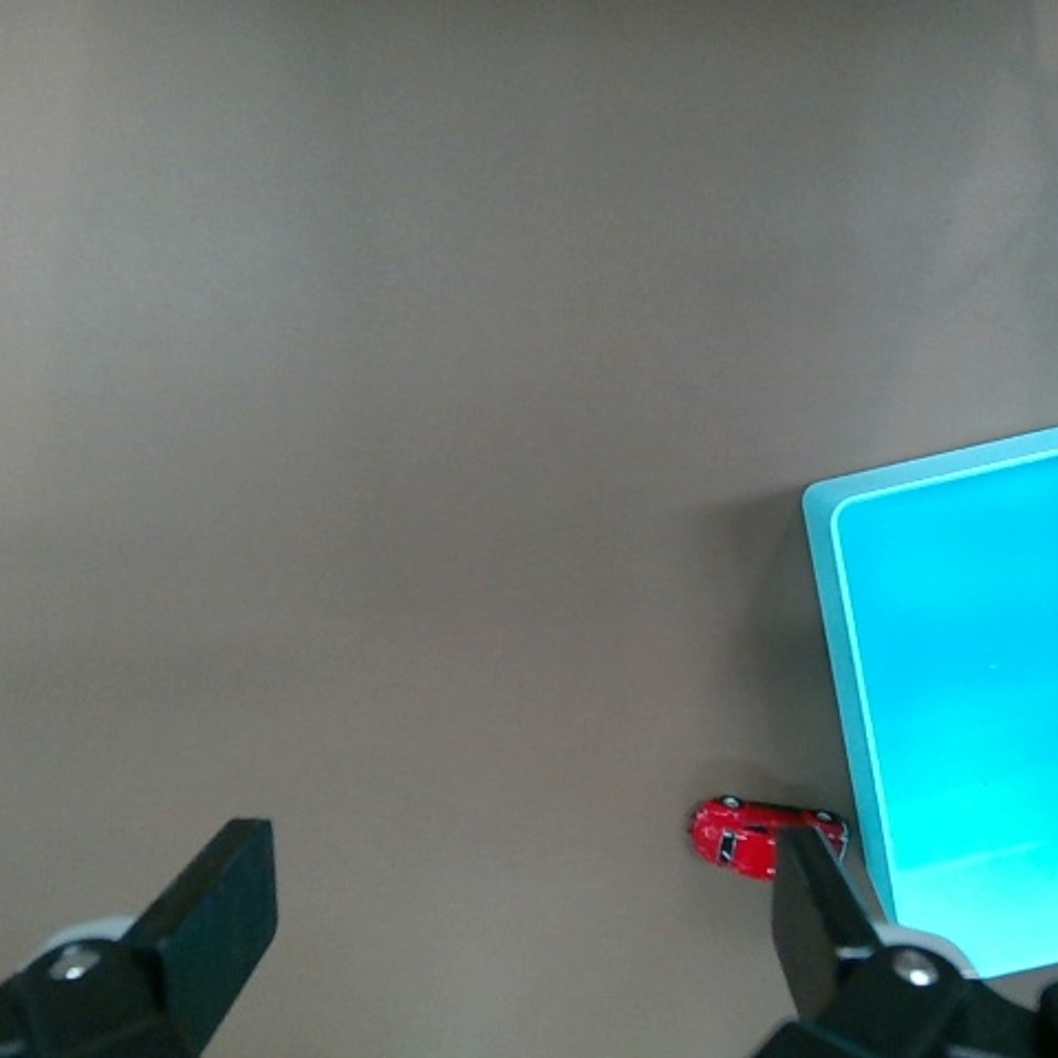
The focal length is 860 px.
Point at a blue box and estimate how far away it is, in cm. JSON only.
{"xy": [1052, 600], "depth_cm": 56.4}
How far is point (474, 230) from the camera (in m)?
0.518
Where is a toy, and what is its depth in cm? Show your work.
Pixel: (732, 832)
Opposite edges: (760, 879), (773, 805)
Apparent size = sqrt((773 - 760)^2 + (879 - 805)^2) = 75 px
Physical size: about 4.8 cm
Depth = focal length * physical size / apparent size = 860 * 4.8 / 75 = 55.0 cm
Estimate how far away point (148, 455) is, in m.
0.538
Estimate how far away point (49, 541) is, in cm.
54.7
